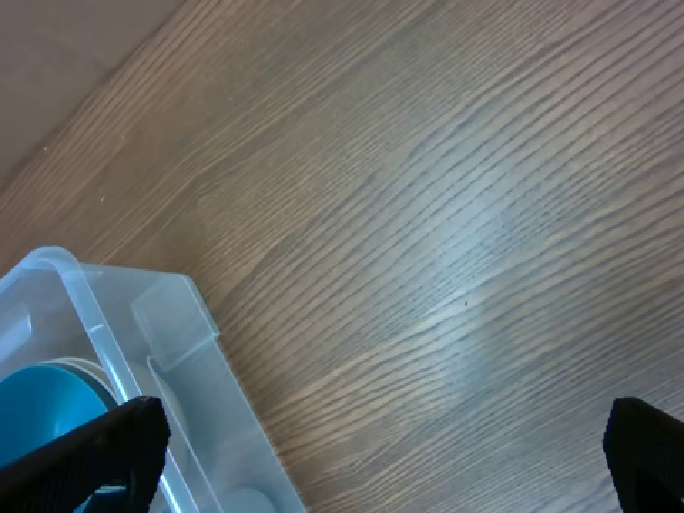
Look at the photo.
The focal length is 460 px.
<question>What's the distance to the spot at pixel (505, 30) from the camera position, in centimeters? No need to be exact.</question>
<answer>35 cm</answer>
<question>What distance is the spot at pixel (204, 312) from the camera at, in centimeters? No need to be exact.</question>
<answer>44 cm</answer>
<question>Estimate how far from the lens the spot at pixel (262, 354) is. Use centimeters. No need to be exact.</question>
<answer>42 cm</answer>
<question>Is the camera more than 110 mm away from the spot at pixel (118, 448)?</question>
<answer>no</answer>
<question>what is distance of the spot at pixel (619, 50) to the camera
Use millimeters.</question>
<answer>316 mm</answer>
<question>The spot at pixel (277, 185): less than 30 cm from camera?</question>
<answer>no</answer>
